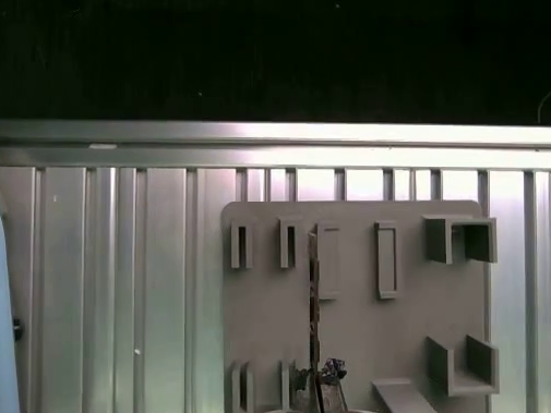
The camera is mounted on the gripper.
How far back from the lens is the grey plastic block at (409, 312), in m? No need to be exact. Return JSON.
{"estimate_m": 0.34}
Give me the depth of the ribbed metal table at (105, 301). Use m. No need to be exact. Return JSON.
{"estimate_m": 0.34}
I'm checking: point (2, 215) further than 0.5 metres from the camera? Return JSON.
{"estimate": false}
Is it point (490, 119) or point (238, 145) that's farther from the camera? Return JSON.
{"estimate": "point (490, 119)"}
If I'm looking through this camera, how far away is point (323, 220), in m? No need to be exact. Return JSON.
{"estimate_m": 0.34}
